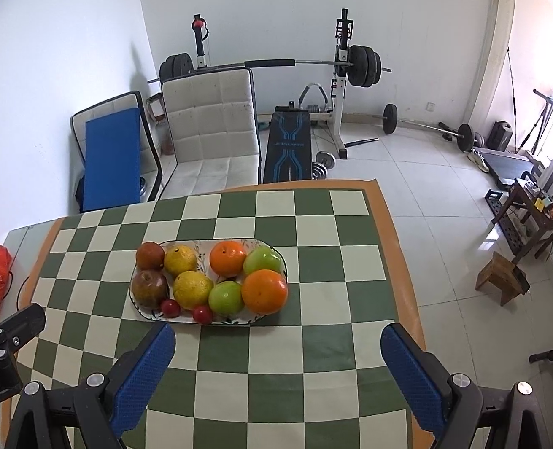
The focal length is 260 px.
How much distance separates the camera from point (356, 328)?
37.1 centimetres

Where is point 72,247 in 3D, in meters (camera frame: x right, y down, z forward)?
(-0.504, 0.041, 0.497)

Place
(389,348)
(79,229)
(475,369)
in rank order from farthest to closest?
(475,369) → (79,229) → (389,348)

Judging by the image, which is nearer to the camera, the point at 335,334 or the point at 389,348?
the point at 389,348

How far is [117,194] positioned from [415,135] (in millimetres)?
2469

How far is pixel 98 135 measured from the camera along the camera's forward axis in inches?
36.18

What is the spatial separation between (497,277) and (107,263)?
1.656m

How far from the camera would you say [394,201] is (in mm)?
1575

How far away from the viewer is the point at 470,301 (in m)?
1.098

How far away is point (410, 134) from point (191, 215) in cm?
236.7

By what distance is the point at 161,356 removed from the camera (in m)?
0.093

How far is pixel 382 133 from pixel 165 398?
2434mm

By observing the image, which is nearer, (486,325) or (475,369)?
(475,369)

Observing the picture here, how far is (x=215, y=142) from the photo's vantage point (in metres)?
1.126

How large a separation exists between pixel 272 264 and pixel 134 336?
0.887 ft

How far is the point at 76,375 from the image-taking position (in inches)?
12.06

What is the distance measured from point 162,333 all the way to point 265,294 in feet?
0.805

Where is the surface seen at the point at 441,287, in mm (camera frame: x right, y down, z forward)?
(889, 319, 1169)

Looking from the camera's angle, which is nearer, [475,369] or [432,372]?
[432,372]

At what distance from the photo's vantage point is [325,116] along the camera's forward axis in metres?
2.053

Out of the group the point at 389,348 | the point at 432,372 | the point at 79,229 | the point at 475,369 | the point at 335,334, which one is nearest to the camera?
the point at 432,372

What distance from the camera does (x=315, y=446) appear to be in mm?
256

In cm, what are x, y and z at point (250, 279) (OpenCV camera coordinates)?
(-3.6, 7.6, 35.4)
